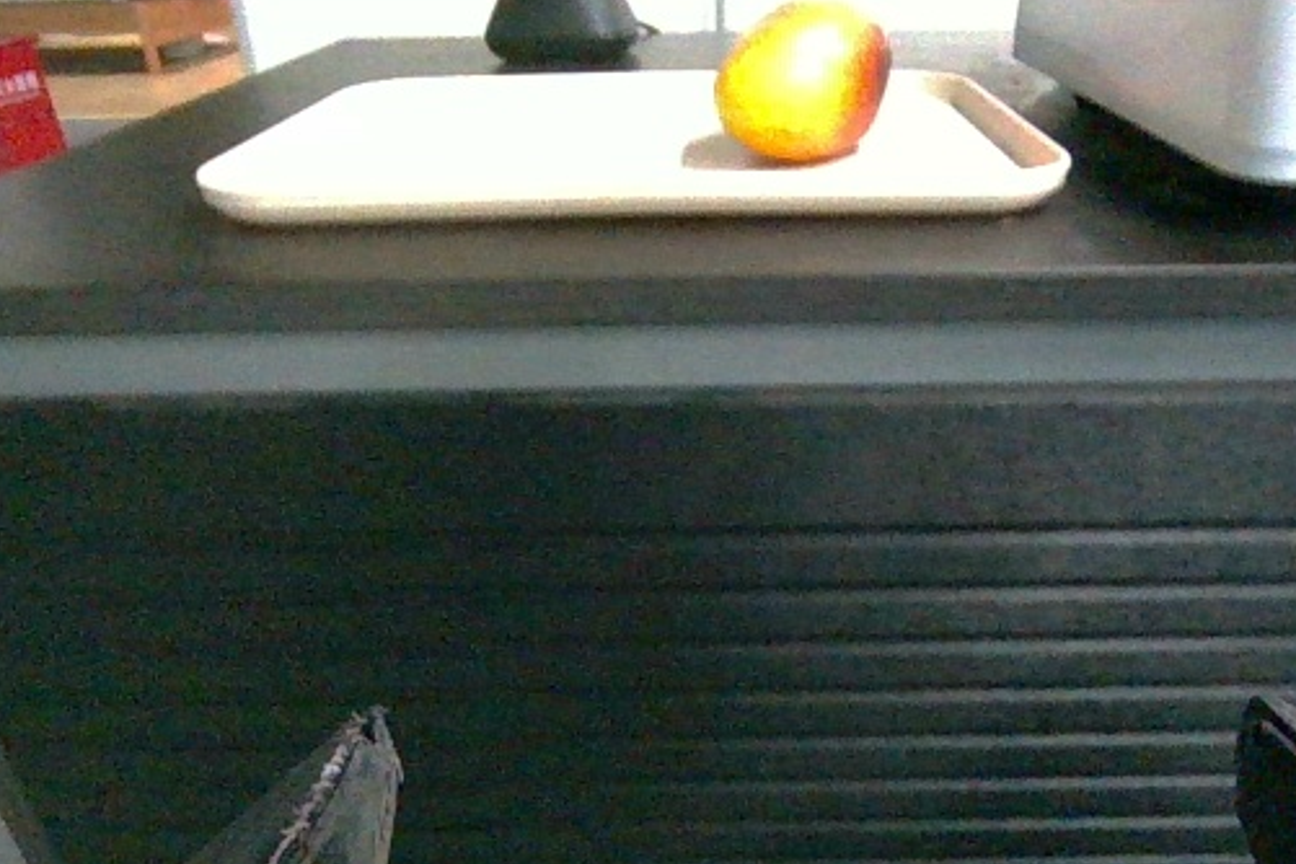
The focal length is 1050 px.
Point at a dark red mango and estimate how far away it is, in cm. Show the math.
Position in the image: (803, 81)
Edges: (737, 39), (873, 124)
Size in pixels = sqrt((873 - 737)^2 + (124 - 39)^2) = 160 px
Physical size ≈ 6.2 cm
Depth = focal length * physical size / size in pixels = 1050 * 6.2 / 160 = 40.7 cm
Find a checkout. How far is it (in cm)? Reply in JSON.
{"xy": [694, 616], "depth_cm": 35.5}
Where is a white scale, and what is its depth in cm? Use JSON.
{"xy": [1279, 50], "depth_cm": 30.0}
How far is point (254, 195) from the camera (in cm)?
35.3
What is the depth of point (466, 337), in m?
0.315
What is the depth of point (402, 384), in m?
0.323
